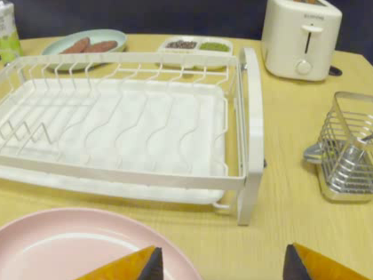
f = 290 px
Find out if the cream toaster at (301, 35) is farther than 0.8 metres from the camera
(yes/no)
no
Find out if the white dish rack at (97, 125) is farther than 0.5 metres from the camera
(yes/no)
no
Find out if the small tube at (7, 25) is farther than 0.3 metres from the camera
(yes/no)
yes
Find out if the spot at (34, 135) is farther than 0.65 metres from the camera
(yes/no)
no
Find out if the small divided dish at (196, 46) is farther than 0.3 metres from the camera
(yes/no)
yes
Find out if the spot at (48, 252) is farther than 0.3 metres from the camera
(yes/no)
no
